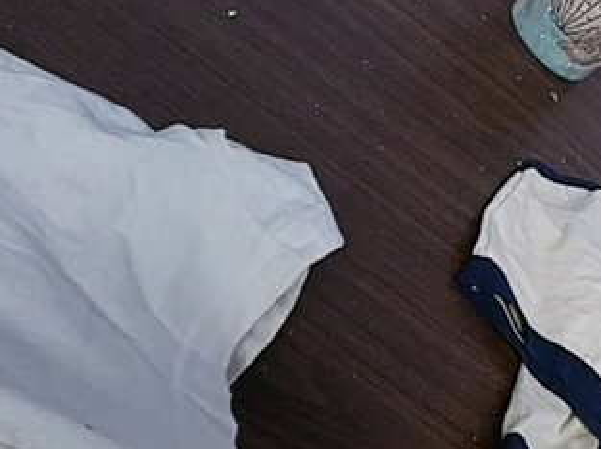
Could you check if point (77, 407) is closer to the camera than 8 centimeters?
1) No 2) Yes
1
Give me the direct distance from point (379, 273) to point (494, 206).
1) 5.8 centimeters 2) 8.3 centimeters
2
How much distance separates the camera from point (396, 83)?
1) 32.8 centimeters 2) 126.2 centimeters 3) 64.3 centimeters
1
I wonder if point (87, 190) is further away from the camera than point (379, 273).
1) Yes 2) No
2
